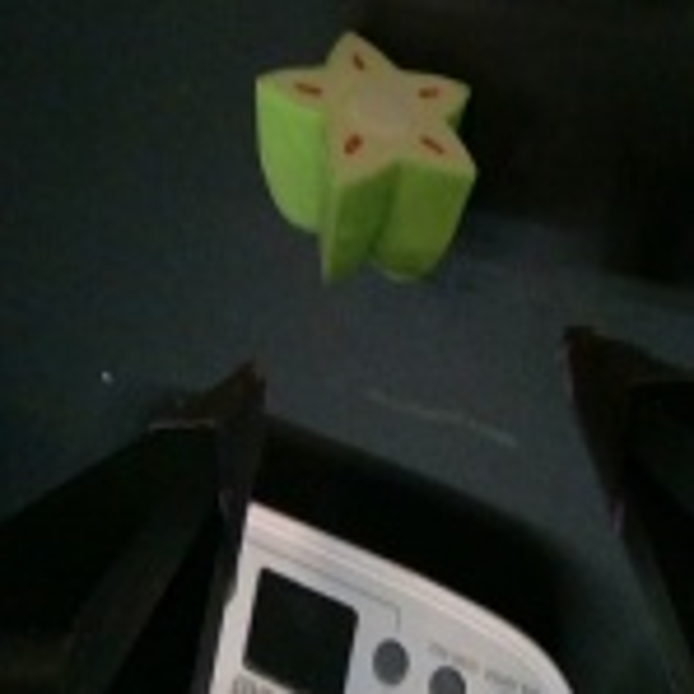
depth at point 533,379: 7 inches.
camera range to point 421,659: 7 inches.
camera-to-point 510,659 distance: 7 inches.
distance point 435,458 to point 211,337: 3 inches.
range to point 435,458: 8 inches.
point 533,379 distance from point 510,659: 2 inches.
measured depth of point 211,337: 9 inches.
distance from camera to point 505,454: 8 inches.
